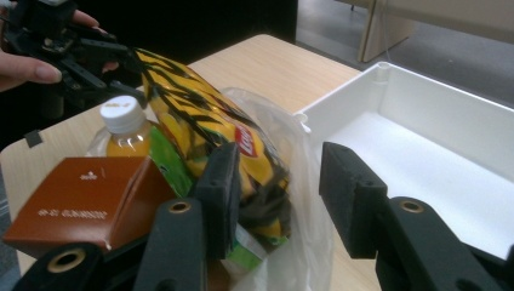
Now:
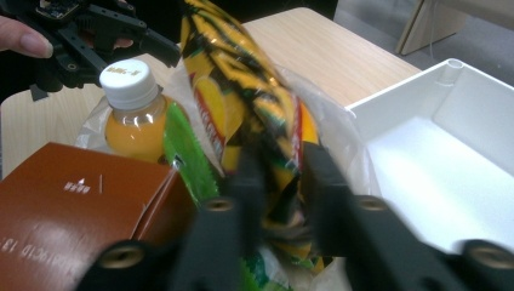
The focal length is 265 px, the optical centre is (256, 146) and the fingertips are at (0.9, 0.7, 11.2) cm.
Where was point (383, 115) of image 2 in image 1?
[334, 114]
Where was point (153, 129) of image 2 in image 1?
[143, 146]
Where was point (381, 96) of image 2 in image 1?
[327, 98]
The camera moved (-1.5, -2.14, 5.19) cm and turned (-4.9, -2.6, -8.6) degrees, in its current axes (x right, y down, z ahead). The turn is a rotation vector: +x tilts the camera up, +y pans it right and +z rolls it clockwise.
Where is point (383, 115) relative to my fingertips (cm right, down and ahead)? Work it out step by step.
In image 1: (334, 114)
Lens distortion: small
With the camera's turn undone = (334, 114) rotated by (4.9, 2.6, 8.6) degrees = (354, 103)
Disparity in x = 354 - 383 = -29 px
Pixels from centre = 354 - 256 = 98 px
Depth = (focal length · move right - pixels from centre · move ahead) / disparity = (265 · (-1.5) - 98 · 5.19) / (-29) = (-397.5 - 508.62) / (-29) = -906.12 / (-29) = 31.2 cm
Right of the camera = (x - centre x) · depth / focal length = (383 - 256) · 31.2 / 265 = 15.0 cm
Down from the camera = (y - centre y) · depth / focal length = (115 - 146) · 31.2 / 265 = -3.6 cm
From the fingertips = (right, down, depth) - fingertips = (15.0, -3.6, 31.2) - (0.9, 0.7, 11.2) = (14.1, -4.3, 20.0) cm
Between the fingers? no
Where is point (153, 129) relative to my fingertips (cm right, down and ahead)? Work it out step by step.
In image 1: (143, 146)
Lens distortion: small
With the camera's turn undone = (143, 146) rotated by (4.9, 2.6, 8.6) degrees = (159, 108)
Disparity in y = 108 - 129 = -21 px
Pixels from centre = 108 - 146 = -38 px
Depth = (focal length · move down - pixels from centre · move ahead) / disparity = (265 · (-2.14) - (-38) · 5.19) / (-21) = (-567.1 - (-197.22)) / (-21) = -369.88 / (-21) = 17.6 cm
Right of the camera = (x - centre x) · depth / focal length = (153 - 256) · 17.6 / 265 = -6.8 cm
Down from the camera = (y - centre y) · depth / focal length = (129 - 146) · 17.6 / 265 = -1.1 cm
From the fingertips = (right, down, depth) - fingertips = (-6.8, -1.1, 17.6) - (0.9, 0.7, 11.2) = (-7.7, -1.8, 6.4) cm
Between the fingers? no
